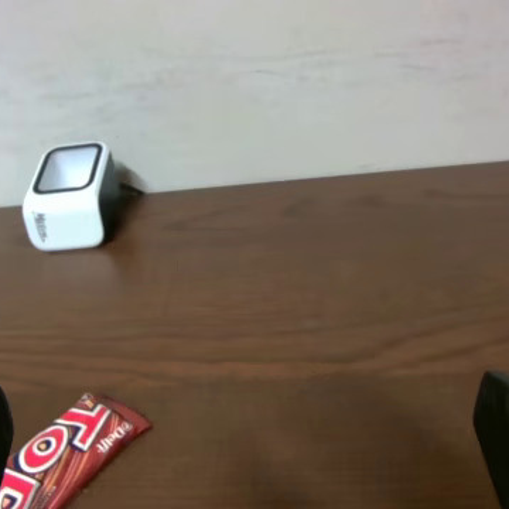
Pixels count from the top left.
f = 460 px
How wide must the gripper open to fit around the white cube scanner?
=> 107 millimetres
Can you tell how far the white cube scanner is from the camera?
=> 474 millimetres
